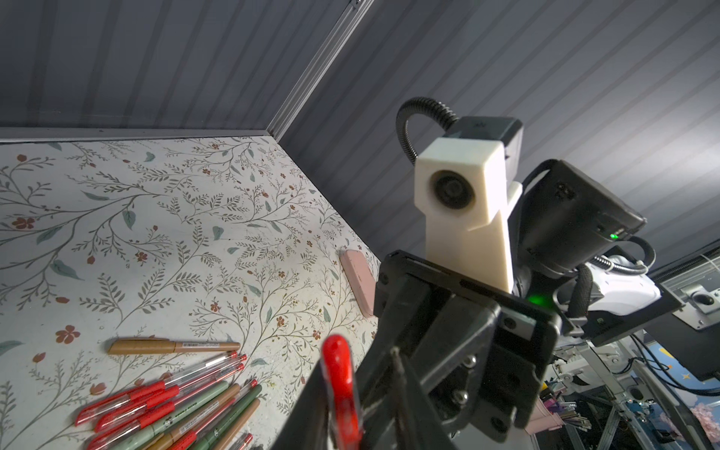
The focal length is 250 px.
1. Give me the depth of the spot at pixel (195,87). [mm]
About 506 millimeters from the camera.
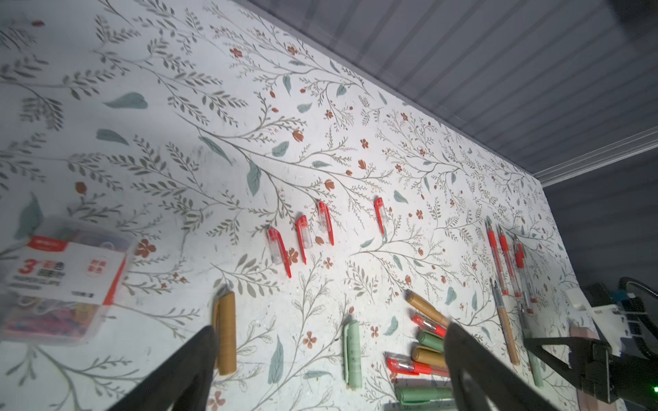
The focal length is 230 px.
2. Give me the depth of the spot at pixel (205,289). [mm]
About 200 millimeters from the camera.
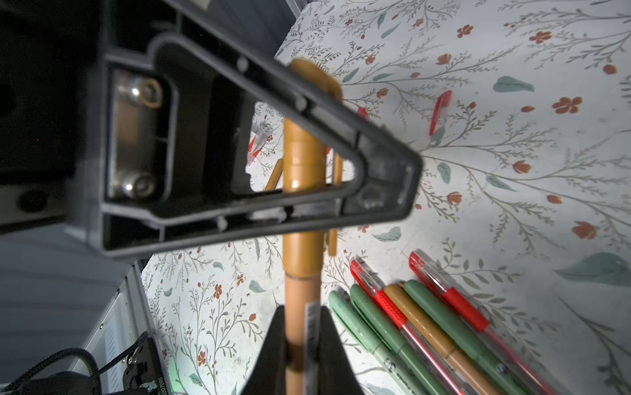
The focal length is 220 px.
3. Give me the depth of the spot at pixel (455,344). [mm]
About 158 millimeters from the camera.
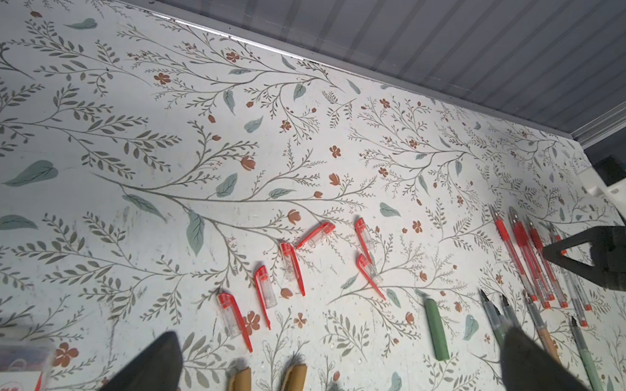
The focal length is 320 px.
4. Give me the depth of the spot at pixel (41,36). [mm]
About 322 millimeters from the camera.
